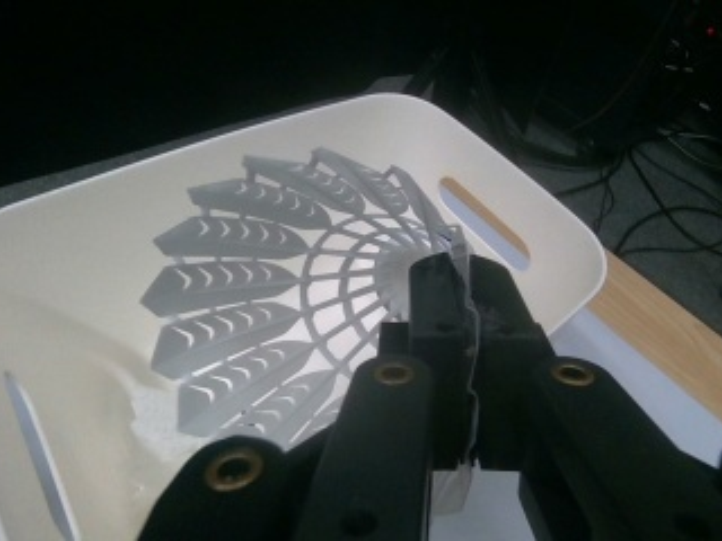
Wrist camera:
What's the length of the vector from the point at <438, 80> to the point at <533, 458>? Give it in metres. 1.511
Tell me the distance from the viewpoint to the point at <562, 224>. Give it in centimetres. 25.1
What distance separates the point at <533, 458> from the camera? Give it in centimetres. 6.8
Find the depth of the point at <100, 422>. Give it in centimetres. 30.0
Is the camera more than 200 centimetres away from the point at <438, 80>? No
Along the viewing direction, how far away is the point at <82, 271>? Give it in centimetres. 26.7
